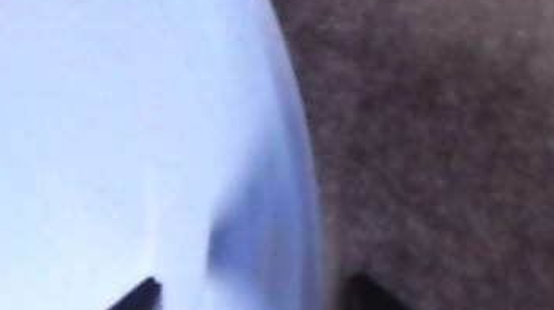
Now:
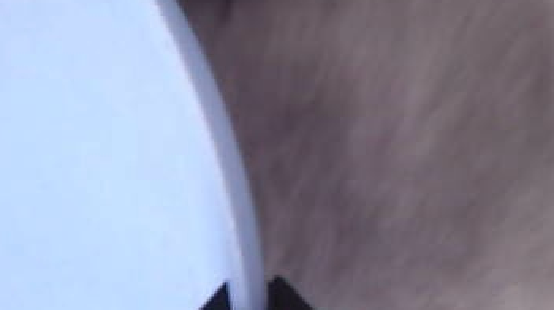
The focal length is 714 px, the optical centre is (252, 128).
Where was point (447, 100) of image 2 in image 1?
out of view
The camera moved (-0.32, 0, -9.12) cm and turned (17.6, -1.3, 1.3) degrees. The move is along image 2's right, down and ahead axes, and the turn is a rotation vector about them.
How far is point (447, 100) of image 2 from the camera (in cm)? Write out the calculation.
Same point in image 1: out of view, so can't triangulate
Estimated depth ~ 19.6 cm
